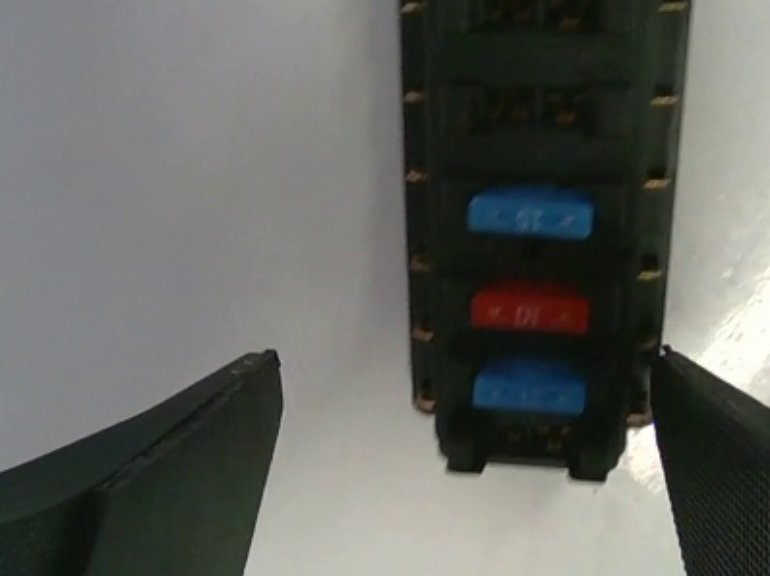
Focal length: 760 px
the fuse box located at [544, 35] left-right offset from the jaws: 20 mm to the right.
the fuse box located at [544, 35] along-axis offset from the jaw tips: 29 mm.
